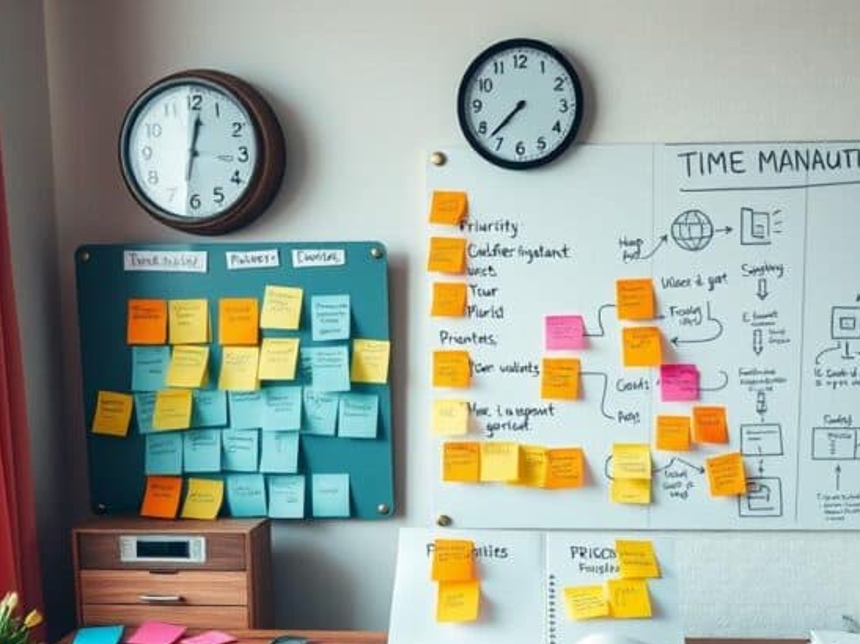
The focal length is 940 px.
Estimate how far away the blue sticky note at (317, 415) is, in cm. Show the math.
Endpoints: (313, 388), (313, 435)
Physical span ≈ 11.4 cm
Span in pixels = 435 - 388 = 47 px
Distance = focal length * physical span / span in pixels = 940 * 11.4 / 47 = 228.0 cm
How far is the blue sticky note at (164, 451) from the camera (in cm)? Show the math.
Endpoints: (164, 433), (164, 475)
Physical span ≈ 10.3 cm
Span in pixels = 475 - 433 = 42 px
Distance = focal length * physical span / span in pixels = 940 * 10.3 / 42 = 230.5 cm
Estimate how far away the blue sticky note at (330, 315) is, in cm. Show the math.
Endpoints: (330, 294), (330, 341)
Physical span ≈ 11.0 cm
Span in pixels = 341 - 294 = 47 px
Distance = focal length * physical span / span in pixels = 940 * 11.0 / 47 = 220.0 cm
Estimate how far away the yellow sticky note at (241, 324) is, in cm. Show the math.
Endpoints: (239, 297), (239, 346)
Physical span ≈ 11.5 cm
Span in pixels = 346 - 297 = 49 px
Distance = focal length * physical span / span in pixels = 940 * 11.5 / 49 = 220.6 cm
